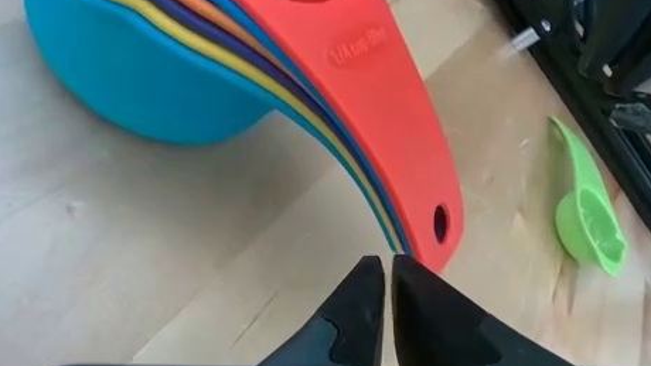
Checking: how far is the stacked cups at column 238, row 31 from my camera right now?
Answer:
Around 0.097 m
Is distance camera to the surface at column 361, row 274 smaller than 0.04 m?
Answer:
No
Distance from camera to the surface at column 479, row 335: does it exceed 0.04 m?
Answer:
Yes
